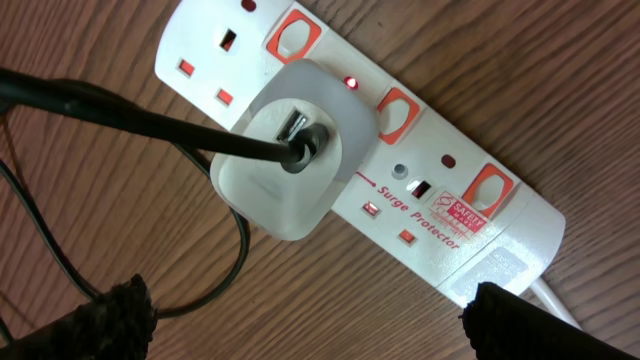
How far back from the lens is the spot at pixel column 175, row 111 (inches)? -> 7.3in.
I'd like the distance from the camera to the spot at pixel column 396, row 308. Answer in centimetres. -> 20.0cm.
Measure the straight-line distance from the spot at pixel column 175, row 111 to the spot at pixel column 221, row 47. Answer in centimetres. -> 6.0cm.
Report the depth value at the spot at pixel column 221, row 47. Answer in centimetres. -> 14.3cm.
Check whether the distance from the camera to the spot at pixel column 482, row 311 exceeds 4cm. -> Yes.
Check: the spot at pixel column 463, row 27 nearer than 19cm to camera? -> Yes.
